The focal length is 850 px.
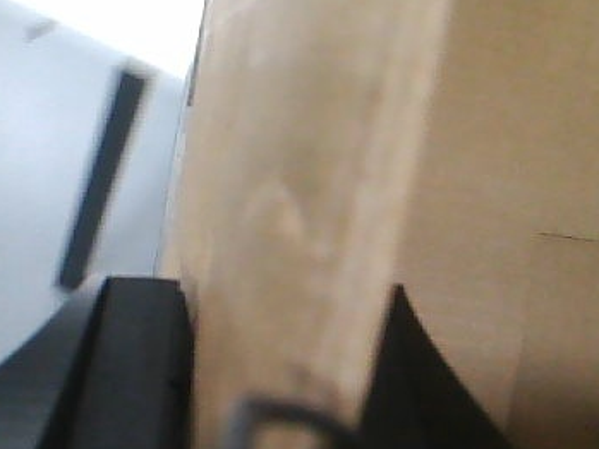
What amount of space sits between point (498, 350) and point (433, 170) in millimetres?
74

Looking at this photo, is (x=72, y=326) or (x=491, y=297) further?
(x=491, y=297)

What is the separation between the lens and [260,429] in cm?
7.1

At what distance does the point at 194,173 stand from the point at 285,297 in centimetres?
7.8

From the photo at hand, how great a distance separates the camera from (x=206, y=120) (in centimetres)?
14.0

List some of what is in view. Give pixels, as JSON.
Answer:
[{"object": "dark bar", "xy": [98, 203]}]

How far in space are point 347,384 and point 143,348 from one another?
38 millimetres

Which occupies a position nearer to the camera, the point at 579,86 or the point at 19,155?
the point at 579,86

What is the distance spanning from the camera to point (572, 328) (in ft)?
1.126

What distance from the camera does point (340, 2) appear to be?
0.067 metres

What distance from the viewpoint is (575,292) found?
0.346m

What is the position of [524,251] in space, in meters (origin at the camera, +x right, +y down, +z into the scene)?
(0.088, 0.010, 0.345)

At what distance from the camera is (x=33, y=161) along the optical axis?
4.424 feet

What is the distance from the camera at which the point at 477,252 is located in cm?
34.2

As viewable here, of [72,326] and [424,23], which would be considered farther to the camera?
[72,326]

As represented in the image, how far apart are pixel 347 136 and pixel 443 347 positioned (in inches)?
11.15

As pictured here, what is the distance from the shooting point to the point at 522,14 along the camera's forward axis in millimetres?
338

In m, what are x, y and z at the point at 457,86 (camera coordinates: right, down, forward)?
(0.062, -0.055, 0.339)
